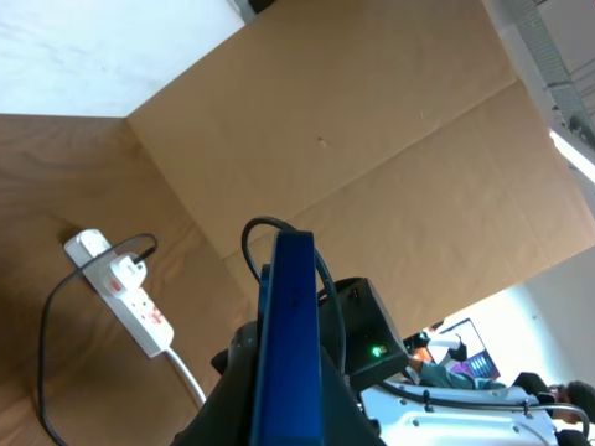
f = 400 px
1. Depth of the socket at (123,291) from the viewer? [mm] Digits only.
547
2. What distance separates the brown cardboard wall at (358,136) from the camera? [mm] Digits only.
888
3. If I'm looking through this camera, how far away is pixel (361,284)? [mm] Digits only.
281
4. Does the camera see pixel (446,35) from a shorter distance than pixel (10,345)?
Nope
